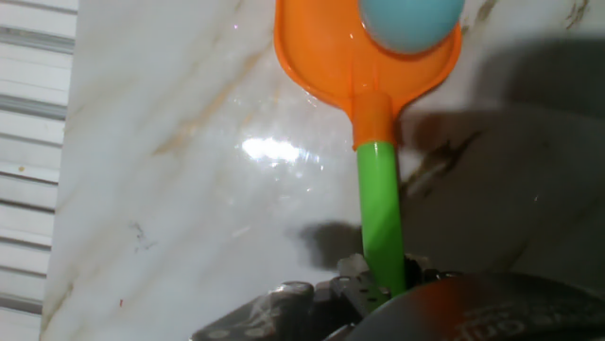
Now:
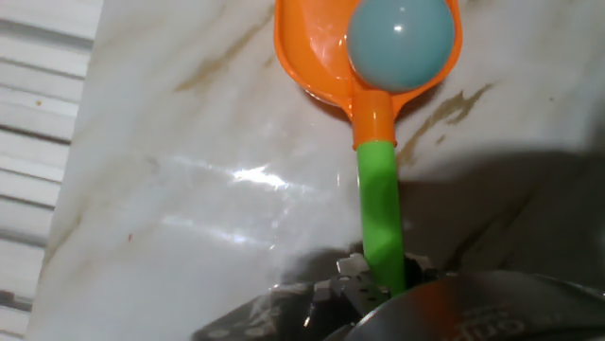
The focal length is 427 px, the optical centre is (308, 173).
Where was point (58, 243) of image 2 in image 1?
[52, 310]
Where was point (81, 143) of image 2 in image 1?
[66, 212]
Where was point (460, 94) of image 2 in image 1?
[447, 144]
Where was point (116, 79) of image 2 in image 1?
[94, 145]
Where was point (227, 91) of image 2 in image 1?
[206, 152]
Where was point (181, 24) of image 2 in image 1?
[155, 84]
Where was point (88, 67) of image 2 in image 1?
[64, 135]
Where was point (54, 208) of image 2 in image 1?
[46, 276]
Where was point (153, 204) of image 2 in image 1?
[141, 268]
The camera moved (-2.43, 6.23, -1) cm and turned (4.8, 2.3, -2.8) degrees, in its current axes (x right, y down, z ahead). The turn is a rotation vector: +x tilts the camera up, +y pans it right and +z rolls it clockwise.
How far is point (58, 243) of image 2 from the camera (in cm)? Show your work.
Match in image 1: (52, 310)
Lens distortion: small
Without the rotation = (52, 310) rotated by (-4.8, -2.3, 2.8) degrees = (12, 341)
Shift in y = 341 - 243 = 98 px
Pixels from centre = 341 - 173 = 168 px
Depth = (focal length * move down - pixels from centre * move ahead) / shift = (427 * 6.23 - 168 * (-1)) / 98 = (2660.21 - (-168)) / 98 = 2828.21 / 98 = 28.9 cm
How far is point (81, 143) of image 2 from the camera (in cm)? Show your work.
Match in image 1: (66, 212)
Lens distortion: small
Without the rotation = (66, 212) rotated by (-4.8, -2.3, 2.8) degrees = (38, 237)
Shift in y = 237 - 143 = 94 px
Pixels from centre = 237 - 173 = 64 px
Depth = (focal length * move down - pixels from centre * move ahead) / shift = (427 * 6.23 - 64 * (-1)) / 94 = (2660.21 - (-64)) / 94 = 2724.21 / 94 = 29.0 cm
